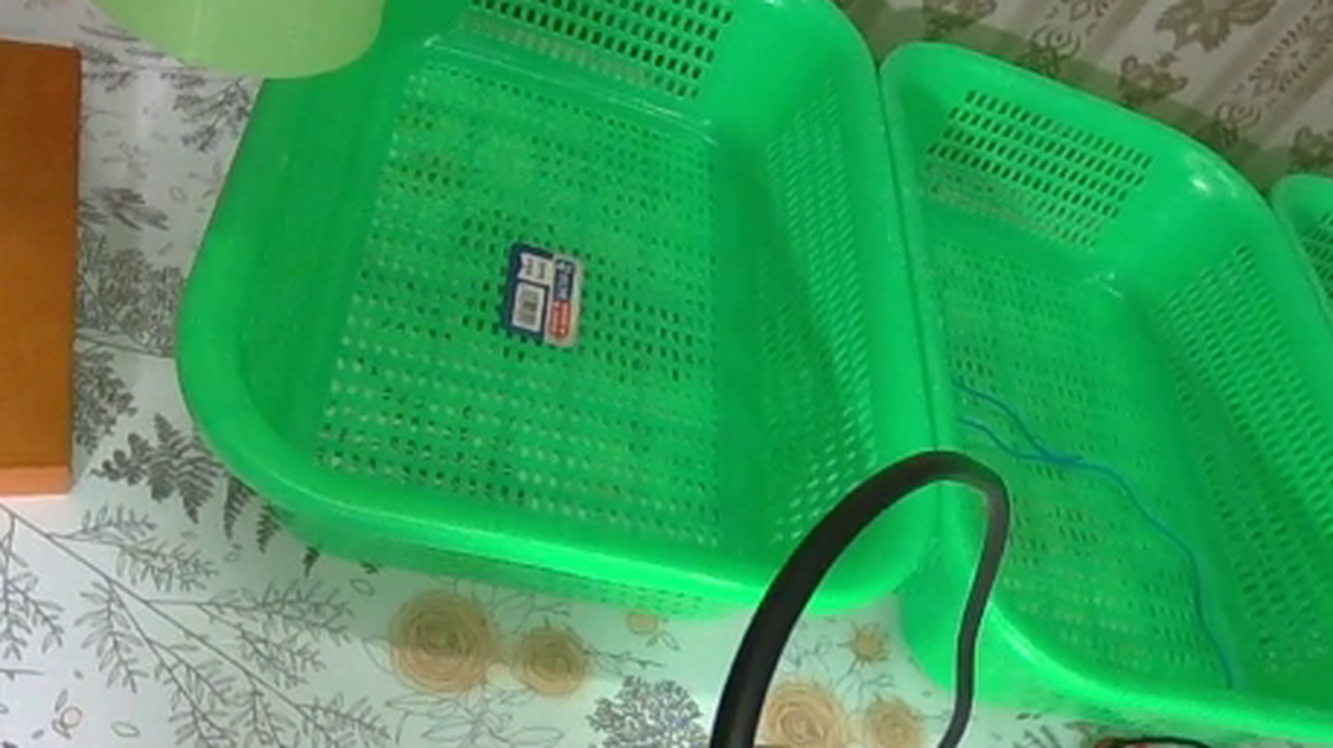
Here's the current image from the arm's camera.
Q: Would a ruler show the label at [542, 292] as wider than 7.7 cm?
A: No
